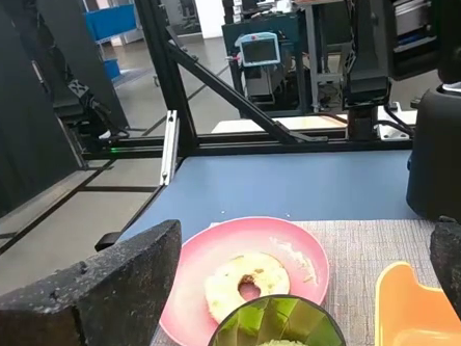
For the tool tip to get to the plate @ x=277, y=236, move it 0.1 centimeters left, 17.1 centimeters down and 28.2 centimeters forward.
